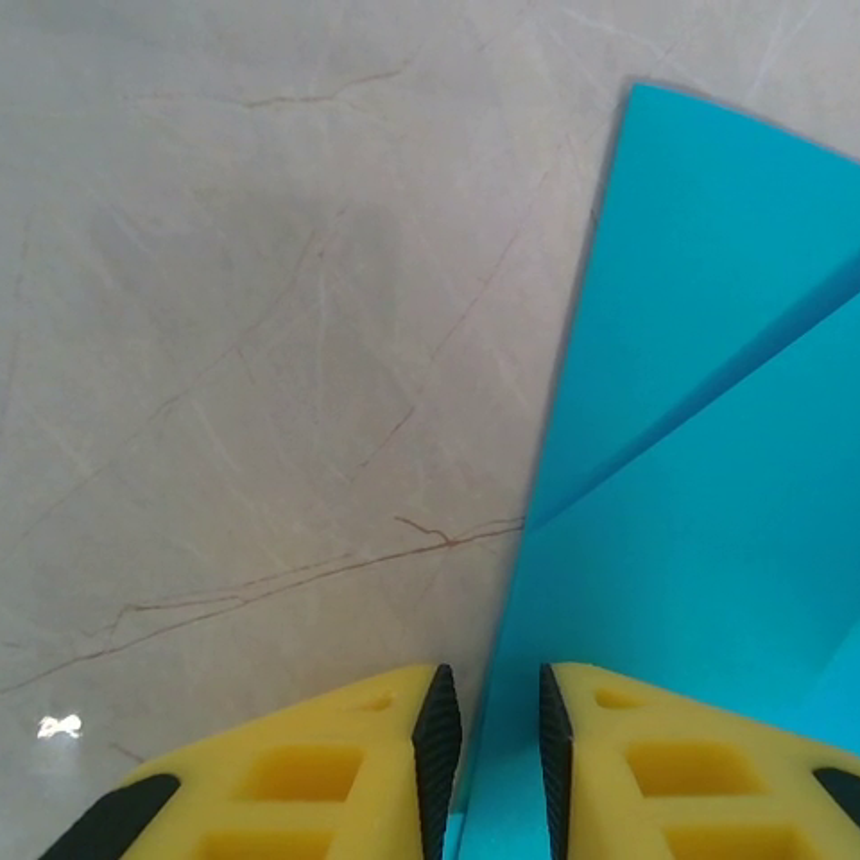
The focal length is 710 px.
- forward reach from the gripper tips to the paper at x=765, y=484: 1.7 cm
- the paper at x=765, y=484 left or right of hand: right
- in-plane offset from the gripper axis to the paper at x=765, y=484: 3.8 cm right, 2.3 cm up
